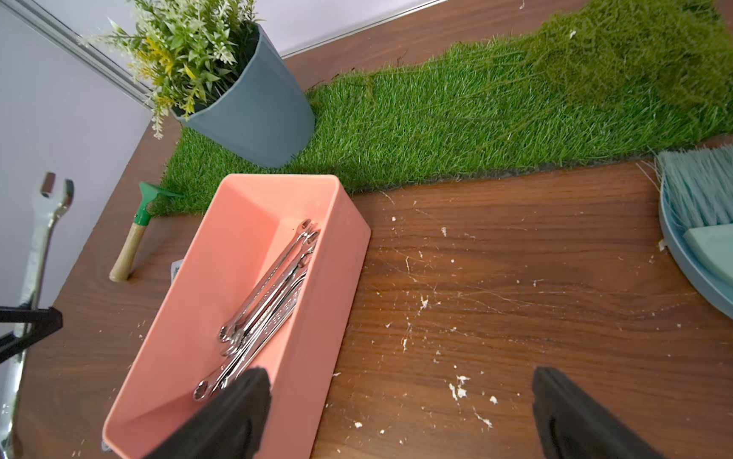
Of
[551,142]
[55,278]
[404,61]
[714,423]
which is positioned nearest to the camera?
[714,423]

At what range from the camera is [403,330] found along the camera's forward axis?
0.261 metres

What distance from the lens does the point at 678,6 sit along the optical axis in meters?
0.231

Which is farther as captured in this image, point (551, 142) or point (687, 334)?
point (551, 142)

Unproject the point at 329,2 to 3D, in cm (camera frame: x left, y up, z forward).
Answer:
(6.2, 35.9, 47.9)

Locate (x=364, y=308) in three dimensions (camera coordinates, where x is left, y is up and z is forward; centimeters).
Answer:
(0.1, -7.3, 28.6)

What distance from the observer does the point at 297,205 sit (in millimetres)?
323

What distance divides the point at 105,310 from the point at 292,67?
0.488m

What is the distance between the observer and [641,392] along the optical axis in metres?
0.178

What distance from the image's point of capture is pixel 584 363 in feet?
0.645

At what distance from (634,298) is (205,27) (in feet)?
1.398

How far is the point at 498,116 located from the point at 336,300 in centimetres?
23.8

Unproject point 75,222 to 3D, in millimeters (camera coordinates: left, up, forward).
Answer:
(578, 15, 601)

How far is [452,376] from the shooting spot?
230mm

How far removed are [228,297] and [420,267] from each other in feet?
0.716

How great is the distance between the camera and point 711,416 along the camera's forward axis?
16.1 cm

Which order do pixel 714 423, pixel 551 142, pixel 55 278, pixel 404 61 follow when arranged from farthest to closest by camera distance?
pixel 55 278 > pixel 404 61 > pixel 551 142 > pixel 714 423

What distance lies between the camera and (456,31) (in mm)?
382

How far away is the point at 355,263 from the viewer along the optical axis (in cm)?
28.3

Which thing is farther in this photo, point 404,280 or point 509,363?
point 404,280

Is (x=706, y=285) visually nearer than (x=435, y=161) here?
Yes

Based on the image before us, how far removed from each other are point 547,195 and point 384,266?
0.164 metres

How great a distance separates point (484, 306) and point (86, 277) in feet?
2.224
